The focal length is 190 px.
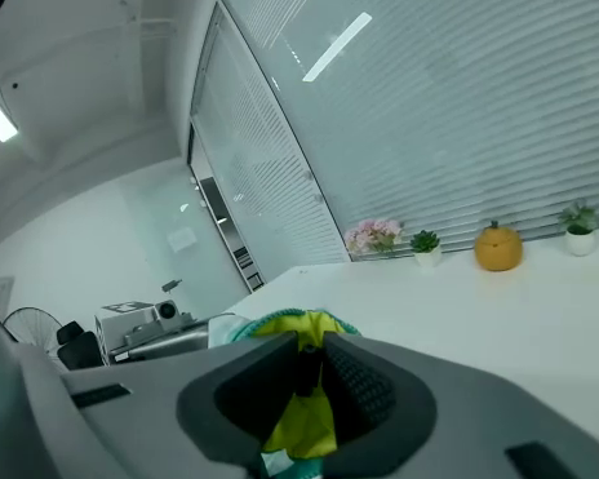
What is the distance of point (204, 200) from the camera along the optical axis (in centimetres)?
234.1

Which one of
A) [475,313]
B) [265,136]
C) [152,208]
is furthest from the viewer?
[152,208]

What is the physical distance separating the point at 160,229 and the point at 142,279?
23.60 inches

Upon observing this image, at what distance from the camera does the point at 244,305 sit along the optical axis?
83.6cm

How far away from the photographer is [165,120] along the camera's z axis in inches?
87.53

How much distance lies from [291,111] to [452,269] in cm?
72.7

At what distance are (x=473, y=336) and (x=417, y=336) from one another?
0.279ft

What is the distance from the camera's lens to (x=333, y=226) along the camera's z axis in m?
0.73

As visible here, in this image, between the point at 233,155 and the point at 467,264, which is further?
the point at 233,155

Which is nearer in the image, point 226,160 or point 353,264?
point 353,264

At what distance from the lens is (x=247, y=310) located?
76.0 cm

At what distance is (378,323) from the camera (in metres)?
0.34

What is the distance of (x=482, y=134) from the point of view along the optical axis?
0.908 feet

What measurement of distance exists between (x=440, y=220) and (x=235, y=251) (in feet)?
7.80

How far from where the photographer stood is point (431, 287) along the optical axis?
345mm

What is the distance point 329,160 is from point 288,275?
0.58 meters

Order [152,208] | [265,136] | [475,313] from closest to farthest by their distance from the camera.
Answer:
[475,313], [265,136], [152,208]

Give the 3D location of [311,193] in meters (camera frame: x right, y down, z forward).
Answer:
(0.047, -0.184, 0.756)

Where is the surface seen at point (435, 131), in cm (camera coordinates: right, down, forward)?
(30.6, -25.0, 35.0)

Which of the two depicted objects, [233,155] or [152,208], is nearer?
[233,155]

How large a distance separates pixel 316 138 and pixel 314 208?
0.27m

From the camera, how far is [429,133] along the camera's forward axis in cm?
36.4

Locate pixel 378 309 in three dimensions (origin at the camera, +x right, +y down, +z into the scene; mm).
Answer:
(167, 149, 380)
